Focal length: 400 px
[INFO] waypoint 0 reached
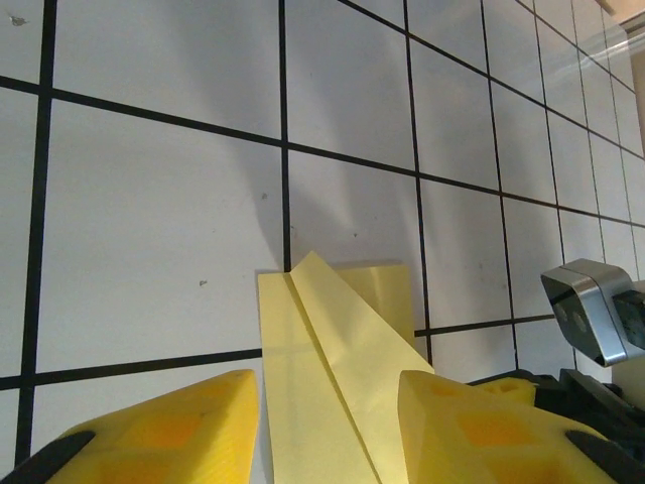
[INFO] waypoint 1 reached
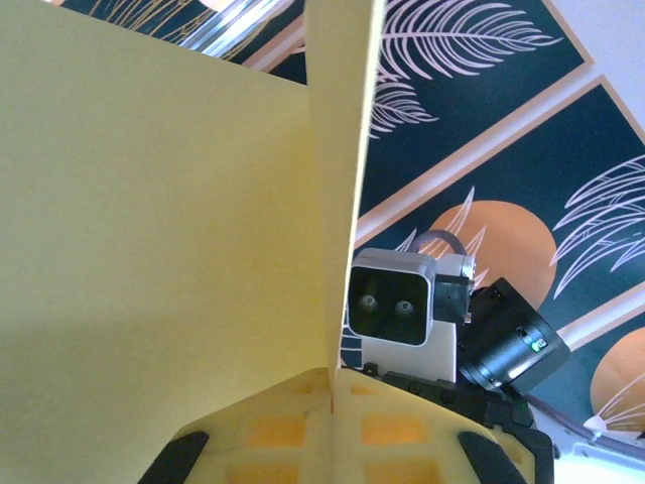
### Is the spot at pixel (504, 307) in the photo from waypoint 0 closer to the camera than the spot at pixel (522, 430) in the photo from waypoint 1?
no

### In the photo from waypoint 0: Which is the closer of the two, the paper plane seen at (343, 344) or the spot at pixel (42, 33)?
the spot at pixel (42, 33)

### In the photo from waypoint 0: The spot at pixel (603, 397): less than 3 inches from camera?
no

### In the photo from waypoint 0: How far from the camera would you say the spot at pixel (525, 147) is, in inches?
~13.9 inches

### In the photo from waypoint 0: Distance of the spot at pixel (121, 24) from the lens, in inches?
~6.3 inches

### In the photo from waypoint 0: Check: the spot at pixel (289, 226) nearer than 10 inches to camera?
yes

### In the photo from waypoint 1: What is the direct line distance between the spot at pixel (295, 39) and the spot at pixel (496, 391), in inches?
~26.2 inches

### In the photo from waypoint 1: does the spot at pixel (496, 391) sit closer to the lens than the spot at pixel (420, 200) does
yes

